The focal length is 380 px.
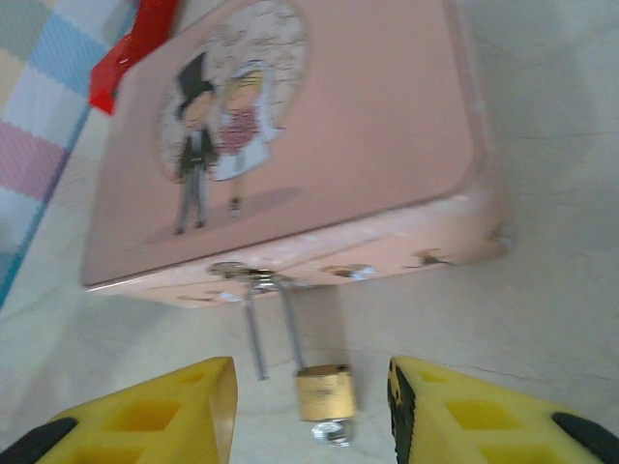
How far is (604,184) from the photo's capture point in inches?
6.82

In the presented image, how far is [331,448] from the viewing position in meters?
0.206

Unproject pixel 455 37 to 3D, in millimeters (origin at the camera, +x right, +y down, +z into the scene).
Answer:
(56, -73, 139)

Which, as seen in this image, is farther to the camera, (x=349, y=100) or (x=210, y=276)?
(x=210, y=276)

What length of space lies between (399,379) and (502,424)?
20 mm

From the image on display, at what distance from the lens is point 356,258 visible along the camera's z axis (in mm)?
180

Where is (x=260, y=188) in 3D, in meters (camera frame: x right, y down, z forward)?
(-0.020, -0.020, 0.173)

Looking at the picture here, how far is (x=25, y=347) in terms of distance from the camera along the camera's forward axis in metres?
0.431

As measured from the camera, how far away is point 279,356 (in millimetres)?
242

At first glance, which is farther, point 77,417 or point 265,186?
point 265,186

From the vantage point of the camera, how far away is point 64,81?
571mm

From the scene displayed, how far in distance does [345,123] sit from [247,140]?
2.20 inches

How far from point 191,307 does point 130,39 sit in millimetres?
335

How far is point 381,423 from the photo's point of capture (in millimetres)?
194

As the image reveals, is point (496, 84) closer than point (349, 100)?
No

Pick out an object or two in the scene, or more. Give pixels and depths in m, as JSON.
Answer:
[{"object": "pink tin", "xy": [388, 116], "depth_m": 0.146}, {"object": "key", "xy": [334, 432], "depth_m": 0.207}, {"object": "padlock", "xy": [325, 391], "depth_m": 0.194}]

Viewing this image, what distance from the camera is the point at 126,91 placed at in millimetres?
285

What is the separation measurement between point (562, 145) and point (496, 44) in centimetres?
7.9
